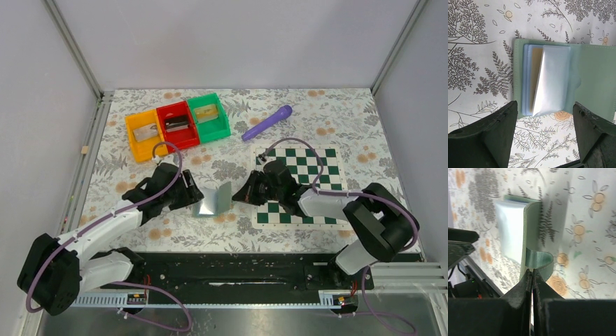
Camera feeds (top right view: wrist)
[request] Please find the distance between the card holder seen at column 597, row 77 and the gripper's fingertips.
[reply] roughly 8.5 cm
